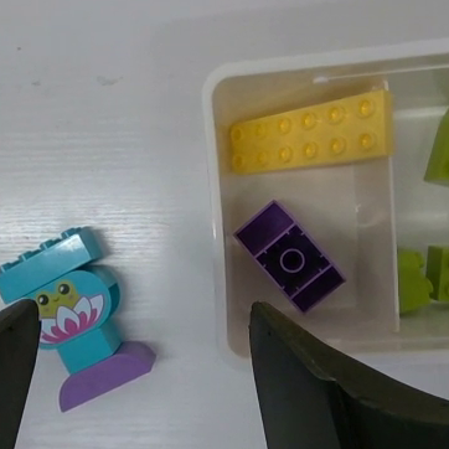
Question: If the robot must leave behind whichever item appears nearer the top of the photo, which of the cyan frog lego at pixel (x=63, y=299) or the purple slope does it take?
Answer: The purple slope.

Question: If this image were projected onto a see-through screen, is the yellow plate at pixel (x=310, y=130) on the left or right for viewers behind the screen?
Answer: Left.

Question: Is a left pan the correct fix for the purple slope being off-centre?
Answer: Yes.

